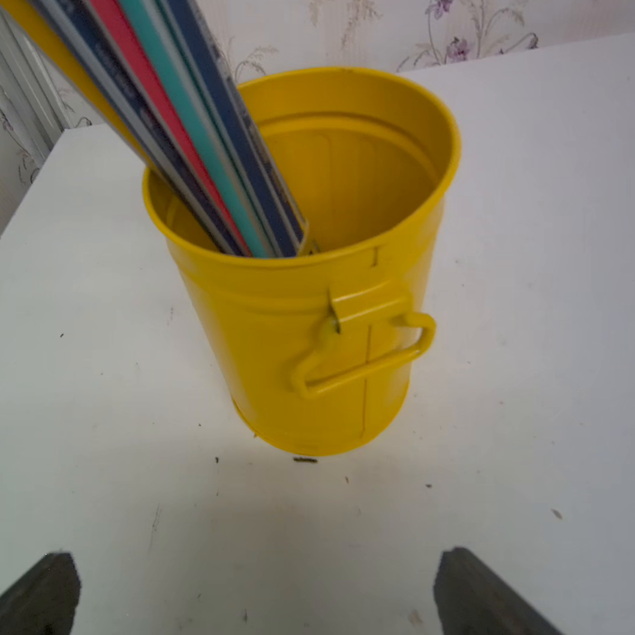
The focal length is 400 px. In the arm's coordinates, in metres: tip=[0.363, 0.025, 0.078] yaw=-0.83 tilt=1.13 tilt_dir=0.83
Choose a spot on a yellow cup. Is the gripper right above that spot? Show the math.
Yellow cup: at (313, 284)
Going straight down, the gripper lands at: (294, 606)
Gap right in the image ~ 0.020 m
Gap up in the image ~ 0.053 m
Image right, in the arm's axes = (cos(yaw), sin(yaw)) = (cos(-0.83), sin(-0.83)) = (0.675, -0.738)
Image up, in the arm's axes = (-sin(yaw), cos(yaw)) = (0.738, 0.675)
Move = gap right * image right + gap up * image up = 0.020 * (0.675, -0.738) + 0.053 * (0.738, 0.675) = (0.053, 0.021) m
Target = tip + move = (0.363, 0.025) + (0.053, 0.021) = (0.416, 0.046) m
Distance to move = sqrt(0.053**2 + 0.021**2) = 0.057 m
Lined up (within 0.02 m)? 0.057 >= 0.02, so no
